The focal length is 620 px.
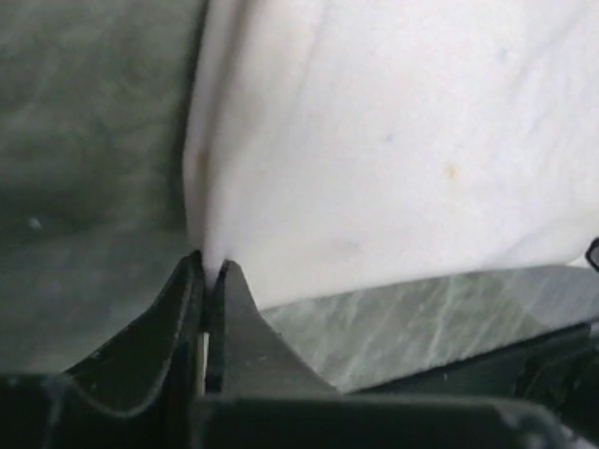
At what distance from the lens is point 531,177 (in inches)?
10.77

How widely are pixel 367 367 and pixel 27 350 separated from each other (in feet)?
0.548

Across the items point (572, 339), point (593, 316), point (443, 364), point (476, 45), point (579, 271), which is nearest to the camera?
point (476, 45)

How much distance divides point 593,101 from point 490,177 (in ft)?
0.252

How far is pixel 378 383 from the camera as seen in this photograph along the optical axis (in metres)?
0.297

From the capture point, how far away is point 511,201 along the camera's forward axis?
26.8 cm

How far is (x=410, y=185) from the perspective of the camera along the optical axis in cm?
22.0

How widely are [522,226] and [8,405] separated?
10.68 inches

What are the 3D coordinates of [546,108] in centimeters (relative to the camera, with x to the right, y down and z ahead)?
(10.1, -4.8, 26.3)

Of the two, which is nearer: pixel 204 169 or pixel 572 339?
pixel 204 169

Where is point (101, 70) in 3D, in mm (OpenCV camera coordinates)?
(-43, -33, 130)

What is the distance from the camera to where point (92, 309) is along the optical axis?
0.157 m

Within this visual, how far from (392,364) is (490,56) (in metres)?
0.147

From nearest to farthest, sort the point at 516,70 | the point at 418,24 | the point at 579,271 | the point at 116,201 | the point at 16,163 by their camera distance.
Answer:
1. the point at 16,163
2. the point at 116,201
3. the point at 418,24
4. the point at 516,70
5. the point at 579,271

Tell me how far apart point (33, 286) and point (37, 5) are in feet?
0.213

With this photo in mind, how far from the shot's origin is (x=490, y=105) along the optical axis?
0.235 metres

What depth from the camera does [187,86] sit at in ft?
0.483

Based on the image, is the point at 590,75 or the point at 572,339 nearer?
the point at 590,75

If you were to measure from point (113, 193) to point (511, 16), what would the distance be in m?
0.157

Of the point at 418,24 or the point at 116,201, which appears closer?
the point at 116,201

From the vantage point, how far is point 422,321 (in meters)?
0.301

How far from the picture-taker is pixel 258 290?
7.30 inches

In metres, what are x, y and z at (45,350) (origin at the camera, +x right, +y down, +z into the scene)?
(-0.065, 0.032, 0.153)
